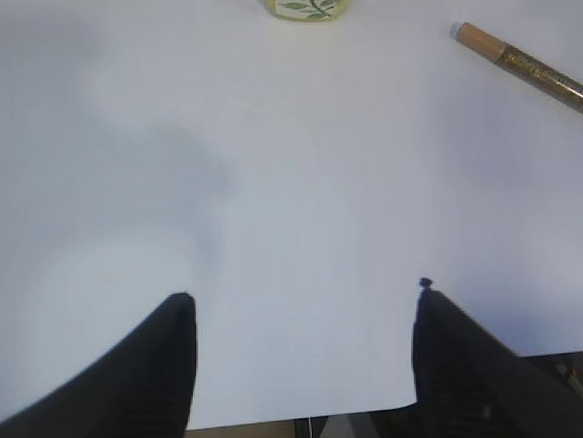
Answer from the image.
From this vantage point, how far off is the spot at pixel (368, 39), in cm?
35.0 centimeters

How far away does the spot at pixel (190, 8) sit from the point where this was shot, in cm?
34.7 centimeters

Camera-wise, the spot at pixel (489, 415) or the spot at pixel (353, 342), which is closer?
the spot at pixel (489, 415)

Q: distance between the spot at pixel (16, 58) and the spot at pixel (165, 215), in cm?
14.4 centimeters

